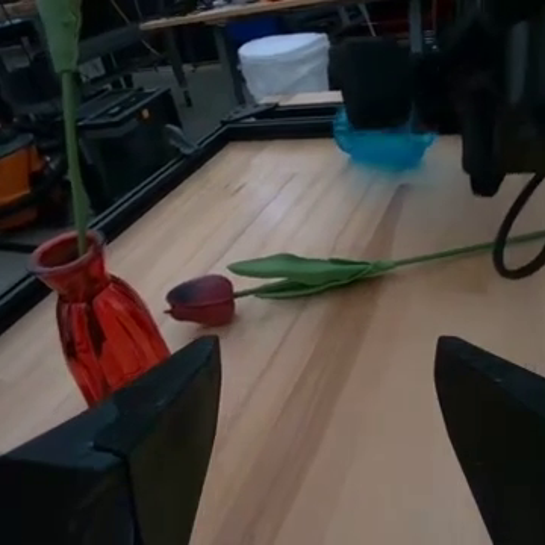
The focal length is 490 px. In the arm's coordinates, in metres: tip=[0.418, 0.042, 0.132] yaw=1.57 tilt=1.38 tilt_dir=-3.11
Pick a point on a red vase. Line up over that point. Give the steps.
Red vase: at (99, 327)
Going straight down, the gripper lands: below the picture
Offset right in the picture ≈ -0.115 m
Offset up in the picture ≈ 0.109 m
Picture right, in the arm's axes = (cos(yaw), sin(yaw)) = (cos(1.57), sin(1.57)) = (0.001, 1.000)
Picture up, in the arm's axes = (-sin(yaw), cos(yaw)) = (-1.000, 0.001)
Move = offset right · picture right + offset up · picture up = -0.115 · (0.001, 1.000) + 0.109 · (-1.000, 0.001) = (-0.109, -0.115) m
Goal = tip + move = (0.418, 0.042) + (-0.109, -0.115) = (0.309, -0.073) m
Distance to move = √((-0.109)² + (-0.115)²) = 0.158 m
Lined up before the move (within 0.02 m)? 0.158 ≥ 0.02, so no
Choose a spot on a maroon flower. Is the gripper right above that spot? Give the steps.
Maroon flower: at (206, 297)
Going straight down, the gripper lands: below the picture
Offset right in the picture ≈ -0.082 m
Offset up in the picture ≈ 0.184 m
Picture right, in the arm's axes = (cos(yaw), sin(yaw)) = (cos(1.57), sin(1.57)) = (0.001, 1.000)
Picture up, in the arm's axes = (-sin(yaw), cos(yaw)) = (-1.000, 0.001)
Move = offset right · picture right + offset up · picture up = -0.082 · (0.001, 1.000) + 0.184 · (-1.000, 0.001) = (-0.184, -0.082) m
Goal = tip + move = (0.418, 0.042) + (-0.184, -0.082) = (0.234, -0.040) m
Distance to move = √((-0.184)² + (-0.082)²) = 0.201 m
Lined up (within 0.02 m)? 0.201 ≥ 0.02, so no
